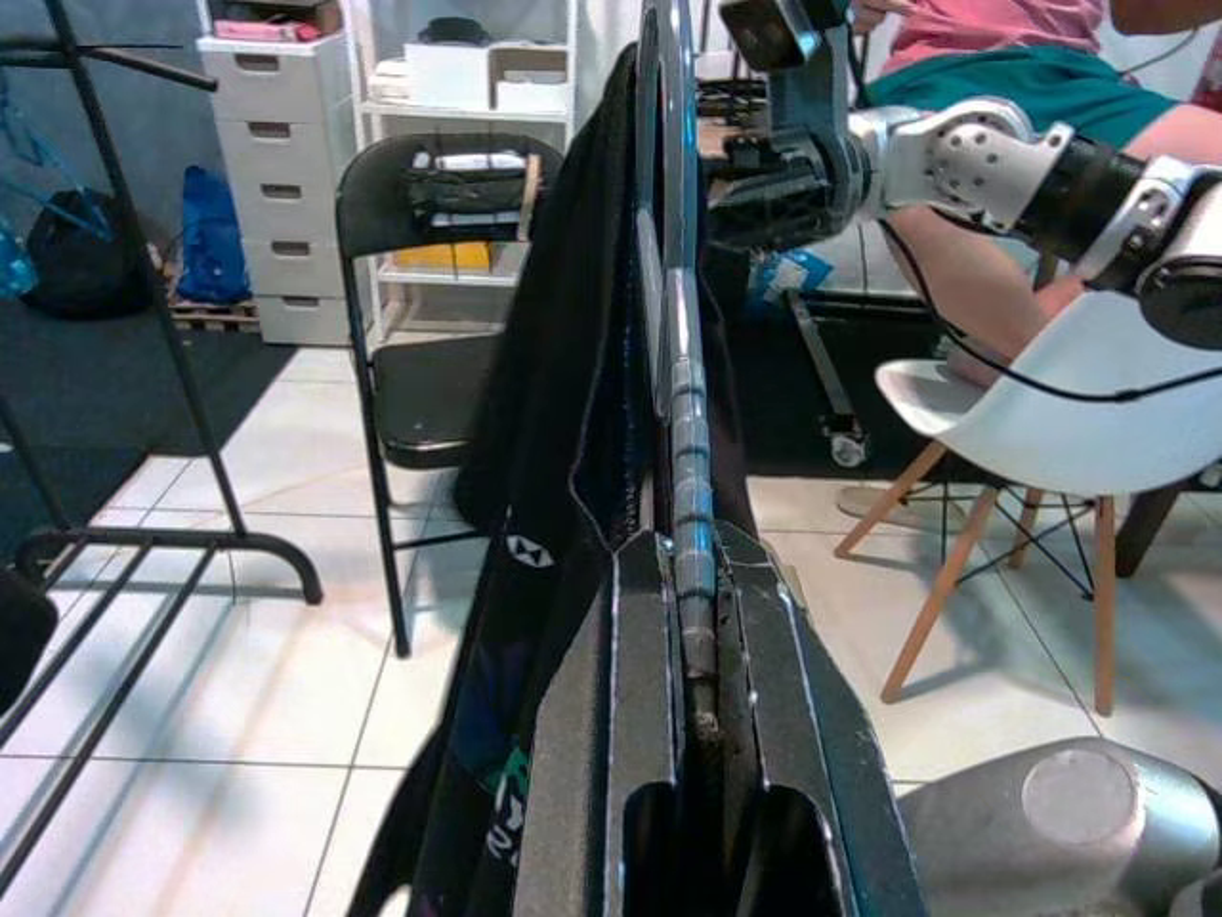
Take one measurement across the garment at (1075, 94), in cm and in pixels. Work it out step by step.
Actual size ≈ 32.6 cm
Edge pixels: (911, 66), (1167, 110)
Size in pixels = sqrt((1167 - 911)^2 + (110 - 66)^2) = 260 px
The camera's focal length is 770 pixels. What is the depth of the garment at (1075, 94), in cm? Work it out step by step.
Depth = focal length * actual size / size in pixels = 770 * 32.6 / 260 = 96.5 cm
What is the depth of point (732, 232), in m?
0.35
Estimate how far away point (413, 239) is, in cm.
120.6
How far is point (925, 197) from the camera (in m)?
0.41
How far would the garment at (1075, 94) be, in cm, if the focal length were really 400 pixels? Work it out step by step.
Depth = focal length * actual size / size in pixels = 400 * 32.6 / 260 = 50.2 cm
